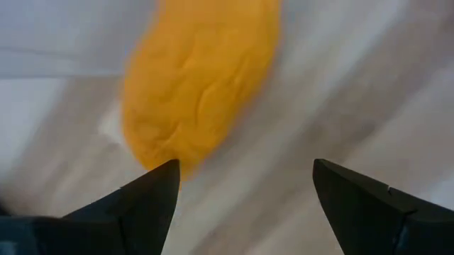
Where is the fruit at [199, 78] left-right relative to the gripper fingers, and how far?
24 millimeters to the left
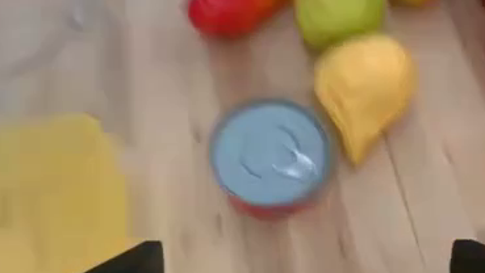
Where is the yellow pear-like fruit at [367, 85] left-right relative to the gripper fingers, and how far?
54 millimeters to the right
